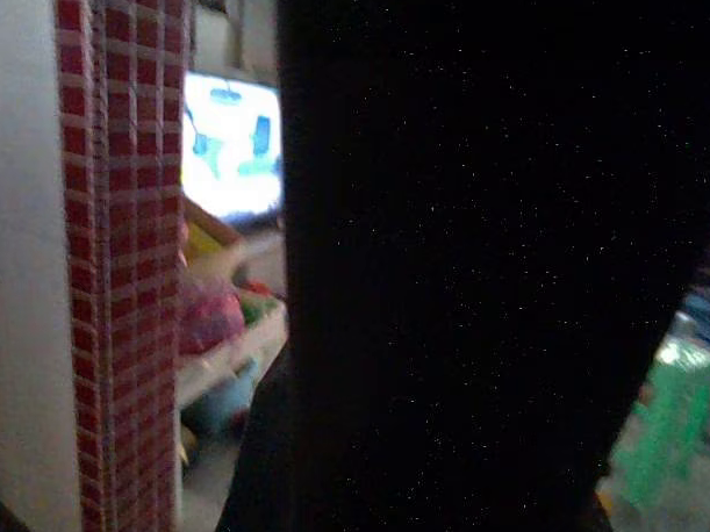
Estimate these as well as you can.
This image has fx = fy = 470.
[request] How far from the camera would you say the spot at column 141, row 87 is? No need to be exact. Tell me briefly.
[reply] Estimated at 631 mm.
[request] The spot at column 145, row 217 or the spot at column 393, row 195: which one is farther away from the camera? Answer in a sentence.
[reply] The spot at column 145, row 217 sits farther back.
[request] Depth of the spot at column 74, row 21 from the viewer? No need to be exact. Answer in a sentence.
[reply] It's roughly 543 mm from the lens.
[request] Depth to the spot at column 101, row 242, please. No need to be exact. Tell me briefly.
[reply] 637 mm from the camera.
